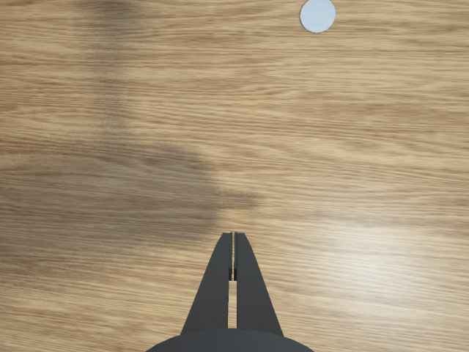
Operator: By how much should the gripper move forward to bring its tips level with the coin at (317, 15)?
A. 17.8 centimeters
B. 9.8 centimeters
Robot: B
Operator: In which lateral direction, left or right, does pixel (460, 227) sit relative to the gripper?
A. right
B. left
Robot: A
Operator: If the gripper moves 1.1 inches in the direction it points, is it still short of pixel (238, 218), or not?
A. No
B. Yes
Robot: B
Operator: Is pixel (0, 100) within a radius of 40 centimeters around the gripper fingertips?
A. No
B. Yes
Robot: B
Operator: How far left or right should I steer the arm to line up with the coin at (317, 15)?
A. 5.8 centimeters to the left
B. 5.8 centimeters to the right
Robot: B
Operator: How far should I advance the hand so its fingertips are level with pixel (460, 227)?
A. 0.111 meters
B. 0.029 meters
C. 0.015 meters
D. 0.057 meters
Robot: B
